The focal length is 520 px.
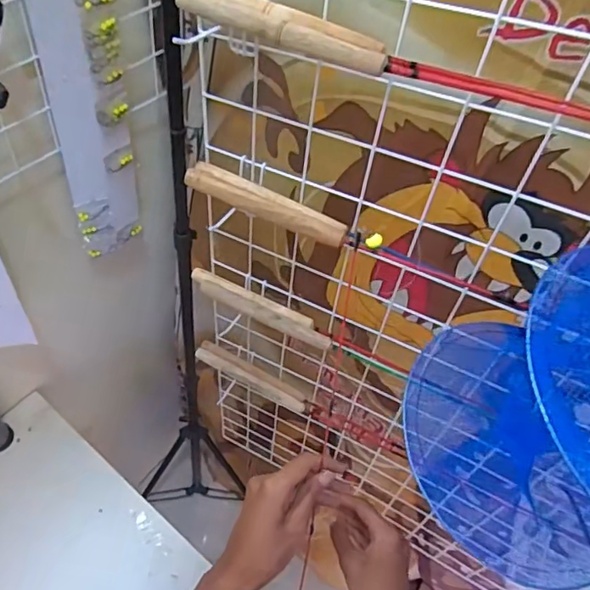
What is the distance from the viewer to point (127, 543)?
72.4 centimetres

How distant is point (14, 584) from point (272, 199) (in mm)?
655

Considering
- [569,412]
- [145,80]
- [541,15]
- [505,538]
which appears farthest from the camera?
[505,538]

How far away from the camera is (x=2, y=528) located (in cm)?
71.1

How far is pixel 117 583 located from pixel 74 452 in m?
0.214

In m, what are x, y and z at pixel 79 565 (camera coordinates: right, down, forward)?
(-0.319, 0.398, 0.700)

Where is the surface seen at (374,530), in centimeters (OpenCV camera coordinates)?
(7.7, 24.7, 55.4)

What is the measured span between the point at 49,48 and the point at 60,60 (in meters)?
0.016

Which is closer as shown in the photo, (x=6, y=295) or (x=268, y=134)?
(x=6, y=295)

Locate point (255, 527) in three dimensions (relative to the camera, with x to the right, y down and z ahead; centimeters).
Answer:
(-3.9, 21.2, 46.2)

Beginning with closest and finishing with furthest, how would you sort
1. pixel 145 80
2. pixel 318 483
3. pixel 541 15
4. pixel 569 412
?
pixel 541 15 → pixel 318 483 → pixel 569 412 → pixel 145 80

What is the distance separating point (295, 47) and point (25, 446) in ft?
2.396

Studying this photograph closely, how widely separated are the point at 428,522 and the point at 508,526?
16.4 centimetres

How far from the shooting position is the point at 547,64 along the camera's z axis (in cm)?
45.4

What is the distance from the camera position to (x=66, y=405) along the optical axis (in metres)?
0.927

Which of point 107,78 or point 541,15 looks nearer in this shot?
point 541,15

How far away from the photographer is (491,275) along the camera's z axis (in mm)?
580

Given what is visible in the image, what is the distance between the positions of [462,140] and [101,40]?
0.391m

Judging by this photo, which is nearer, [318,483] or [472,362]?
[318,483]

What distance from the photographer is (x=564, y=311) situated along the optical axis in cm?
52.4

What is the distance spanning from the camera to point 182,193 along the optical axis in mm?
620

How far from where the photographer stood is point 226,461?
1202mm

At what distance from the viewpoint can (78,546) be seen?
716mm
